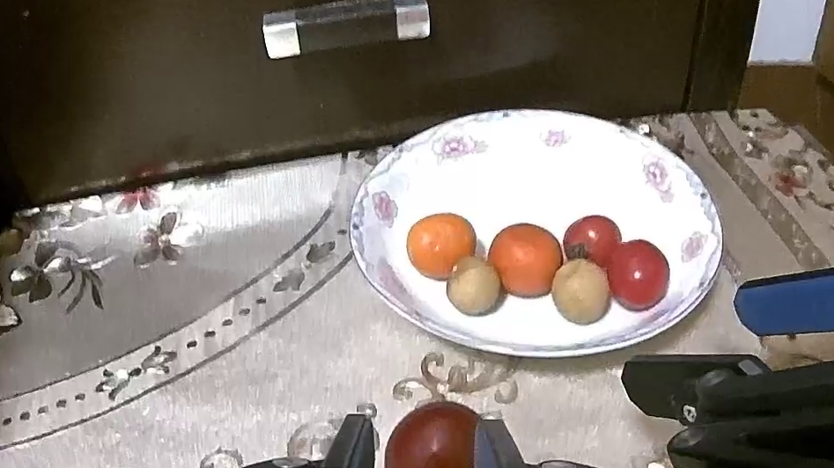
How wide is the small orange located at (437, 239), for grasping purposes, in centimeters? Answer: 3.2 cm.
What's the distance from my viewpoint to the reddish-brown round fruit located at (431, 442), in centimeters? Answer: 22.2 cm.
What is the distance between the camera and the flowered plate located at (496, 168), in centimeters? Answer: 37.1 cm.
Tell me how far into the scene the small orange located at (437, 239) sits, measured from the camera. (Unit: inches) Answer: 12.0 in.
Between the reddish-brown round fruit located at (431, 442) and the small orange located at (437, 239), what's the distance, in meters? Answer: 0.111 m.
